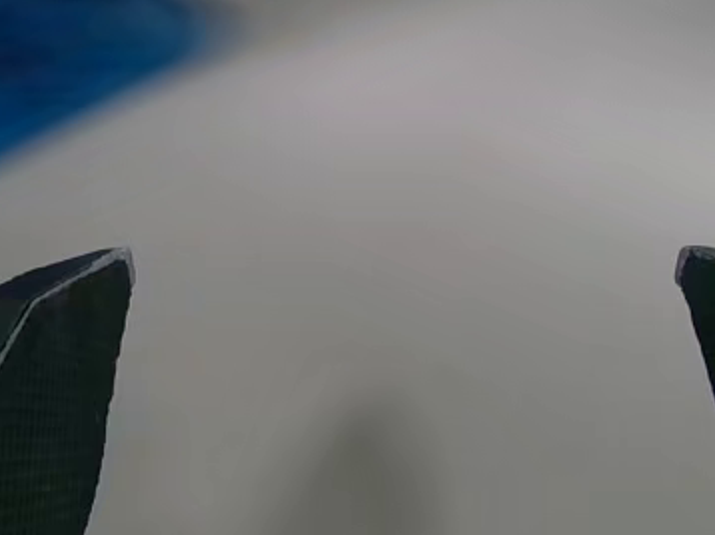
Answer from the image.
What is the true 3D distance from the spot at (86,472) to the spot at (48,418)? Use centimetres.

They're about 1.2 centimetres apart.

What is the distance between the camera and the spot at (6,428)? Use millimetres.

That's 67 millimetres.

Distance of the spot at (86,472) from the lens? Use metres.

I'd say 0.085 metres.

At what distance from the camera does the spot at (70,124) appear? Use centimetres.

It's 19.7 centimetres away.

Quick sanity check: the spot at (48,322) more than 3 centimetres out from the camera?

yes

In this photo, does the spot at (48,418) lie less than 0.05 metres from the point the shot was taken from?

no

